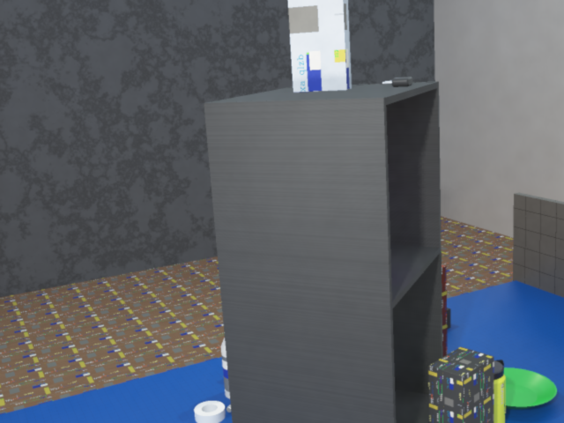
If you measured from the camera, would the spot at (258, 405) or the spot at (322, 158) be closer? Answer: spot at (322, 158)
So how far is the spot at (308, 420) from the spot at (258, 405)? Give it in mm. Answer: 93
So how far away from us is the spot at (335, 297) in this picture? Give it in mm. Answer: 1090
From the camera's viewpoint, is the spot at (431, 378) closer in than the spot at (421, 397)? (Y/N) Answer: Y
Give me the range from the camera to the spot at (308, 420). Give it in mm. Answer: 1165
Checking: how far is the spot at (348, 297) from my camera right now? Give it in mm. Answer: 1080
